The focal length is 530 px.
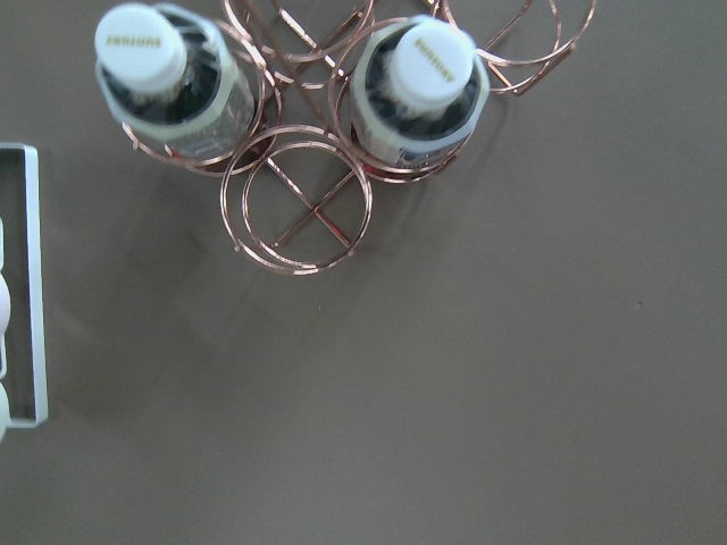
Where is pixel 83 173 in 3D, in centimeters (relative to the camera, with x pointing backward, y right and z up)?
(-42.4, -22.5, 8.2)

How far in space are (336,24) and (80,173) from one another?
23.7 cm

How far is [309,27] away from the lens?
0.416m

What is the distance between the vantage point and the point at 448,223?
1.396ft

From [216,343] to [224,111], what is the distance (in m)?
0.213

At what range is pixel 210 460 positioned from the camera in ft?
1.443

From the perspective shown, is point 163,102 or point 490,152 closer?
point 163,102

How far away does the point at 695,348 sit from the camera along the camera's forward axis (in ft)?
1.412

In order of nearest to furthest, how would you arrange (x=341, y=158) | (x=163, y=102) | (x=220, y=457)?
(x=163, y=102) → (x=341, y=158) → (x=220, y=457)

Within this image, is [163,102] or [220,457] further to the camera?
[220,457]

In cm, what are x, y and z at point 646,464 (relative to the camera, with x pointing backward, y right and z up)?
(-43.6, 23.4, -15.7)

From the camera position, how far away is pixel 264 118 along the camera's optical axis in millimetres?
419

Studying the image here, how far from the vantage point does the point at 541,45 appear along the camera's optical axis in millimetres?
416

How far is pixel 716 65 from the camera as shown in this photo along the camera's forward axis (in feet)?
1.364

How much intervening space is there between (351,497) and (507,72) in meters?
0.368

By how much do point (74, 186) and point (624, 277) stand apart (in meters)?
0.449

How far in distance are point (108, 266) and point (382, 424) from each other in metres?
0.258

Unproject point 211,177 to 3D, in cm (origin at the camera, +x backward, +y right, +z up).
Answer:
(-42.4, -12.2, 7.9)

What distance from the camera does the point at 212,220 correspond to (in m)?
0.427

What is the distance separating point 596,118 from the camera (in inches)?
16.49

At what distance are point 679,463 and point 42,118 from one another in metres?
0.590

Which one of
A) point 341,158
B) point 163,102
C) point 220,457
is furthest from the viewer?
point 220,457
